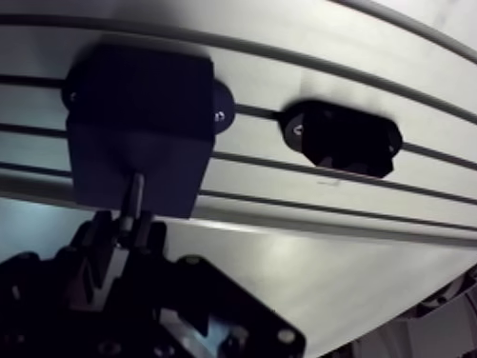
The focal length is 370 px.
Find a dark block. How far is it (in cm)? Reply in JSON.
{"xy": [139, 123], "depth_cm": 17.6}
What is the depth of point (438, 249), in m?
0.386
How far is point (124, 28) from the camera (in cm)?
20.6
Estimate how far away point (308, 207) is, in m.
0.345
